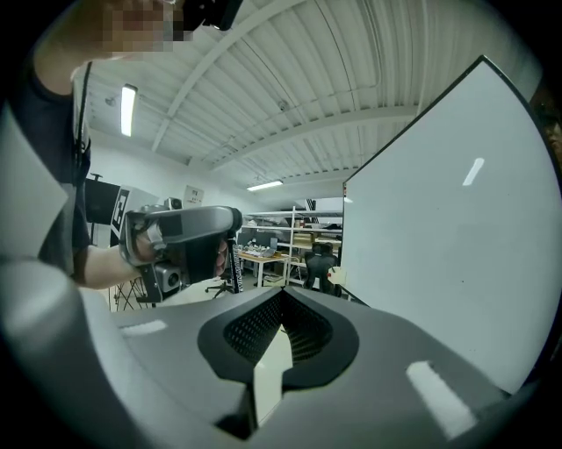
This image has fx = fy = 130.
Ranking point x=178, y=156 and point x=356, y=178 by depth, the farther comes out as point x=178, y=156.
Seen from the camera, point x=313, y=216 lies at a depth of 3.33m.
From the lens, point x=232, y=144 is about 2.26m away.
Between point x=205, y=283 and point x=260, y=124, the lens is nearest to point x=260, y=124.
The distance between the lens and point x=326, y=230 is 2.66m.
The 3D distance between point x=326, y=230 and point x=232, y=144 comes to 2.55m.
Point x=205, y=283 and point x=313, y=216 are 2.96m apart.
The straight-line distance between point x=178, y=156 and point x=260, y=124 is 2.23m.
